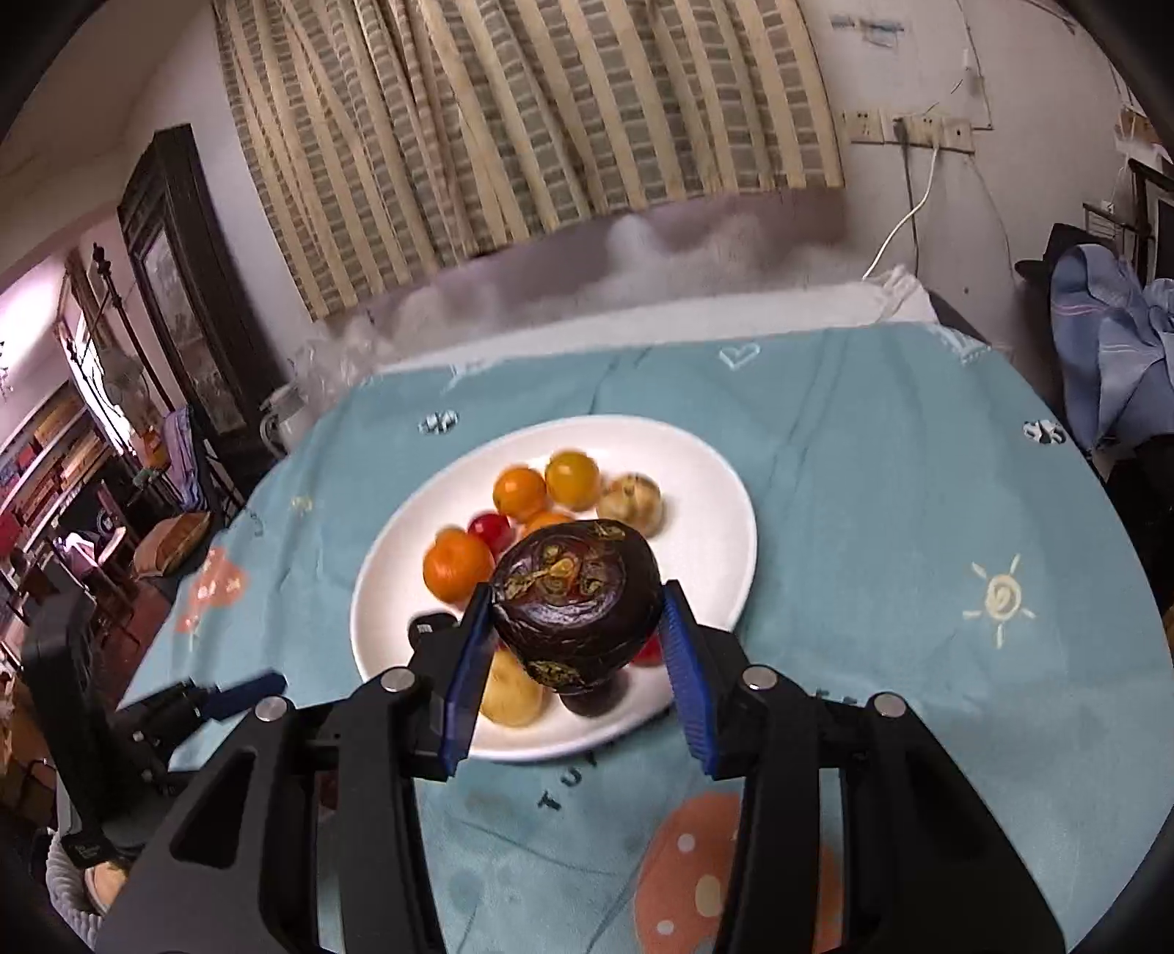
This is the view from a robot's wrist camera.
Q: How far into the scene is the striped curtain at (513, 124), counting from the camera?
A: 67.9 centimetres
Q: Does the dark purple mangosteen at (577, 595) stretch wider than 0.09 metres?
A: No
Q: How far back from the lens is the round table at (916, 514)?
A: 20.9 centimetres
